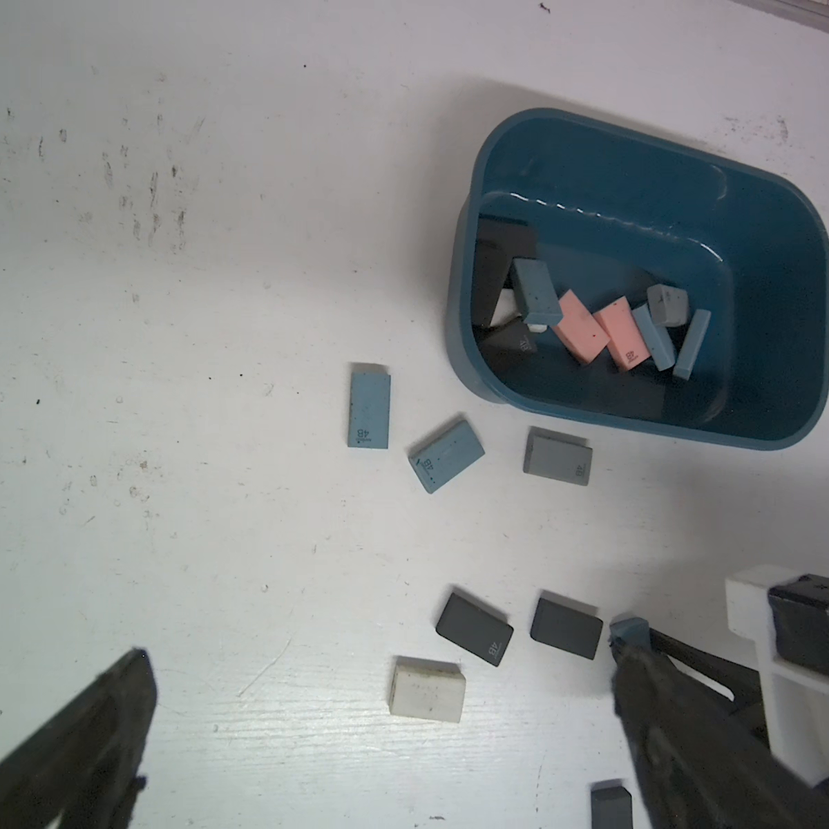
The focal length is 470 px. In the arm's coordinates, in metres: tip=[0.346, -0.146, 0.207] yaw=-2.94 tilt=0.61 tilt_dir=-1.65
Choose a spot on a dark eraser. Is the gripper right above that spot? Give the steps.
Dark eraser: at (467, 623)
Spot straight below the gripper: (329, 535)
Error right in the image ≈ 0.086 m
Error up in the image ≈ -0.052 m
Image right, in the arm's axes = (cos(yaw), sin(yaw)) = (cos(-2.94), sin(-2.94)) = (-0.980, -0.200)
Image up, in the arm's axes = (-sin(yaw), cos(yaw)) = (0.200, -0.980)
Move = error right * image right + error up * image up = 0.086 * (-0.980, -0.200) + (-0.052) * (0.200, -0.980) = (-0.095, 0.034) m
Target = tip + move = (0.346, -0.146) + (-0.095, 0.034) = (0.251, -0.112) m
Distance to move = sqrt((-0.095)^2 + 0.034^2) = 0.101 m
Lined up (within 0.02 m)? 0.101 >= 0.02, so no
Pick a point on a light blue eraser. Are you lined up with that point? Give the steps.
Light blue eraser: at (697, 329)
Spot straight below the gripper: (329, 535)
Error right in the image ≈ 0.250 m
Error up in the image ≈ 0.126 m
Image right, in the arm's axes = (cos(yaw), sin(yaw)) = (cos(-2.94), sin(-2.94)) = (-0.980, -0.200)
Image up, in the arm's axes = (-sin(yaw), cos(yaw)) = (0.200, -0.980)
Move = error right * image right + error up * image up = 0.250 * (-0.980, -0.200) + 0.126 * (0.200, -0.980) = (-0.220, -0.173) m
Target = tip + move = (0.346, -0.146) + (-0.220, -0.173) = (0.126, -0.319) m
Distance to move = sqrt((-0.220)^2 + (-0.173)^2) = 0.280 m
Lined up (within 0.02 m)? 0.280 >= 0.02, so no
